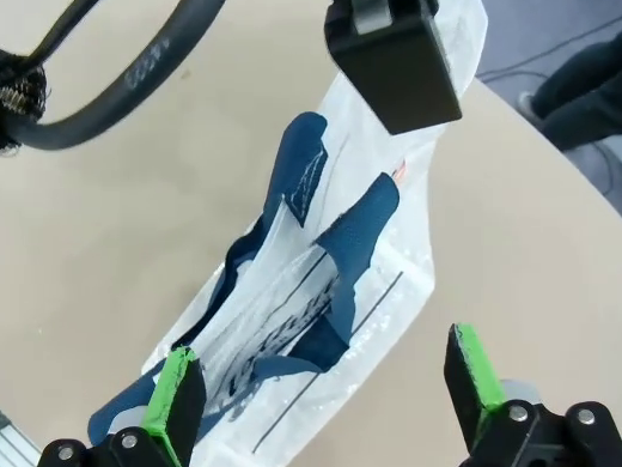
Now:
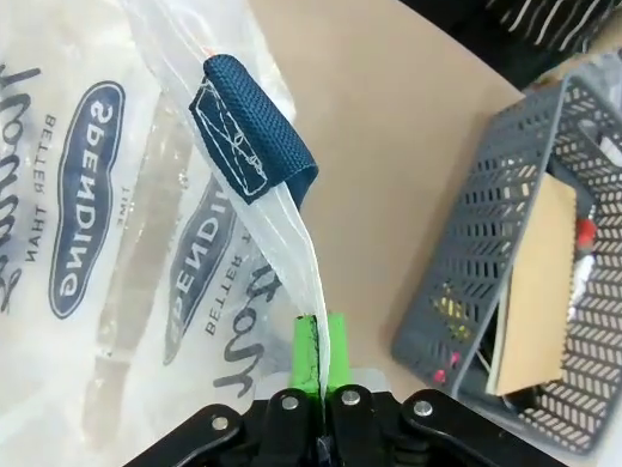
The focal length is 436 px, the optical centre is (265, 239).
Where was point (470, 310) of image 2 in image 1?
hidden
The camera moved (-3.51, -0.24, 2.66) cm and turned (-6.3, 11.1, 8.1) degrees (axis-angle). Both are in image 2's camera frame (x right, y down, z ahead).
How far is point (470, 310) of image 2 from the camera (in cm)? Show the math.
In image 1: hidden, so can't triangulate
Estimated depth ~ 28.2 cm
